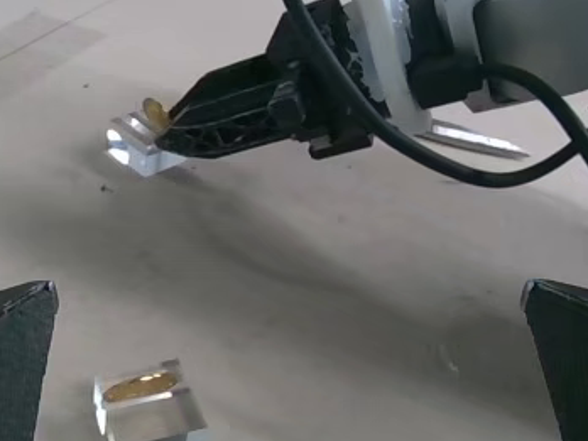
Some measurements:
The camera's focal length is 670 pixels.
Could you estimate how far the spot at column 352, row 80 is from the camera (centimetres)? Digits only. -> 25.1
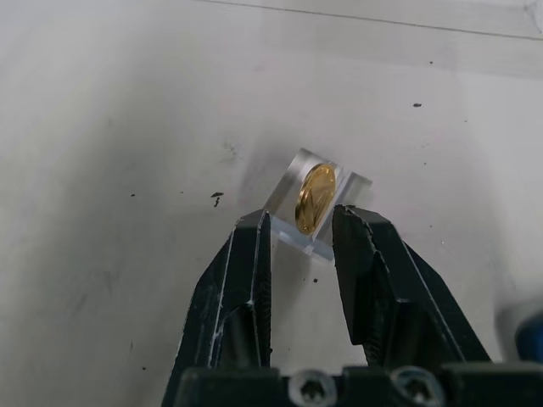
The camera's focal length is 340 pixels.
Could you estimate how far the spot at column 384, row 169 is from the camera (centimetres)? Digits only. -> 13.1
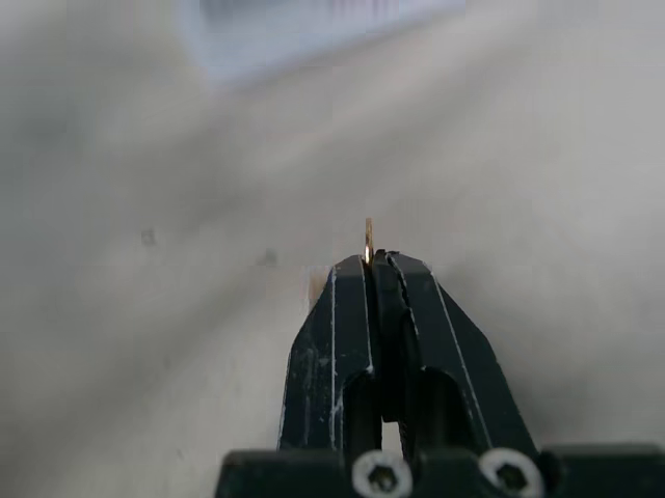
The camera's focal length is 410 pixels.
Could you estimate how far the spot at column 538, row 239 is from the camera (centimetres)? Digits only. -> 14.2
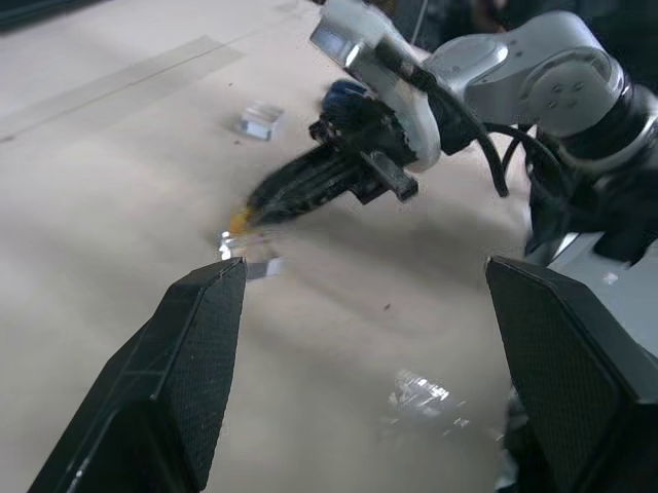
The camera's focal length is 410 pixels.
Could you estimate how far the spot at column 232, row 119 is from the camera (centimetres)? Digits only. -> 35.2
